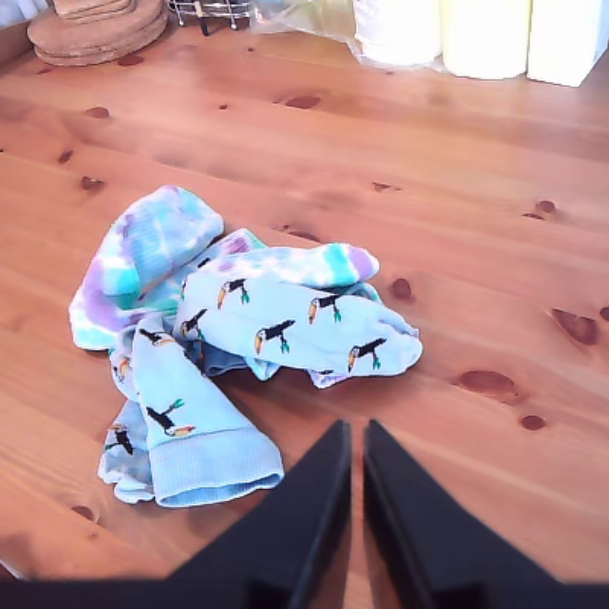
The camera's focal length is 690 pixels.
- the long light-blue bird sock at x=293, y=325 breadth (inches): 2.0
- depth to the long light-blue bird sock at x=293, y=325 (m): 0.435
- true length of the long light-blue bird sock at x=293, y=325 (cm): 16.1
